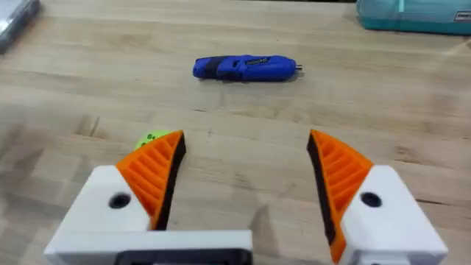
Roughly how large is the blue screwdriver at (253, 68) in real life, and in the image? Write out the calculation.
Physical size ≈ 21.5 cm
Edge pixels: (193, 68), (301, 68)
Size in the image = 301 − 193 = 108 px
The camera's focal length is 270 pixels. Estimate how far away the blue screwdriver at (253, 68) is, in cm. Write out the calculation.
Distance from the camera = focal length × physical size / size in the image = 270 × 21.5 / 108 = 53.8 cm
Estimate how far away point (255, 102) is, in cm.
54.9
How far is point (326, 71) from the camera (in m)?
0.545
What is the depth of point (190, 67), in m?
0.602
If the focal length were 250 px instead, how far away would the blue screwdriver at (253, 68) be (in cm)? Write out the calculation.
Distance from the camera = focal length × physical size / size in the image = 250 × 21.5 / 108 = 49.8 cm
